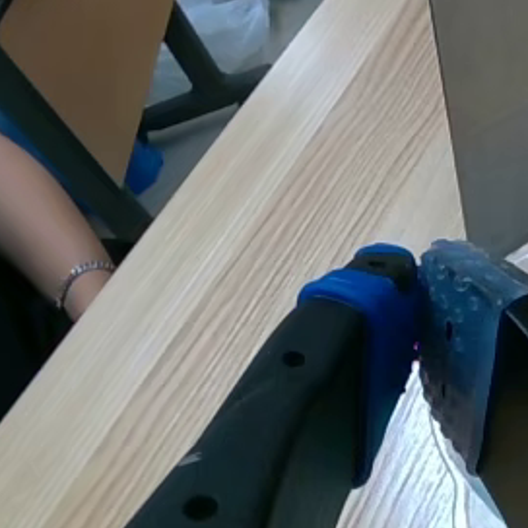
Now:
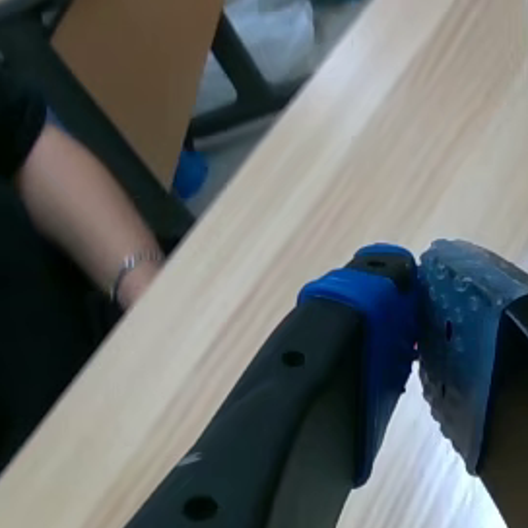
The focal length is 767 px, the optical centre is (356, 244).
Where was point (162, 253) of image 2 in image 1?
[111, 259]
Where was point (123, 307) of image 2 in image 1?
[73, 316]
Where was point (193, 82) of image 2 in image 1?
[145, 75]
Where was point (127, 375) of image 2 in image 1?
[69, 398]
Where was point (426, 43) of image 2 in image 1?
[375, 49]
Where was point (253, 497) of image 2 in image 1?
on the gripper
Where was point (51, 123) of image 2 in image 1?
out of view
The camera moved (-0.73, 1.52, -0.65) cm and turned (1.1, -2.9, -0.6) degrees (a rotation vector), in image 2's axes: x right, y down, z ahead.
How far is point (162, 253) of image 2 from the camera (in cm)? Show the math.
Match in image 1: (111, 259)
Lens distortion: small
With the camera's turn undone = (111, 259) rotated by (-1.1, 2.9, 0.6) degrees = (153, 271)
Shift in y = 271 - 253 = 18 px
Pixels from centre = 271 - 244 = 27 px
Depth = (focal length * move down - pixels from centre * move ahead) / shift = (767 * 1.52 - 27 * (-0.65)) / 18 = (1165.84 - (-17.55)) / 18 = 1183.39 / 18 = 65.7 cm
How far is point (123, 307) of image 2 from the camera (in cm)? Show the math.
Match in image 1: (73, 316)
Lens distortion: small
With the camera's turn undone = (73, 316) rotated by (-1.1, 2.9, 0.6) degrees = (115, 327)
Shift in y = 327 - 307 = 20 px
Pixels from centre = 327 - 244 = 83 px
Depth = (focal length * move down - pixels from centre * move ahead) / shift = (767 * 1.52 - 83 * (-0.65)) / 20 = (1165.84 - (-53.95)) / 20 = 1219.79 / 20 = 61.0 cm
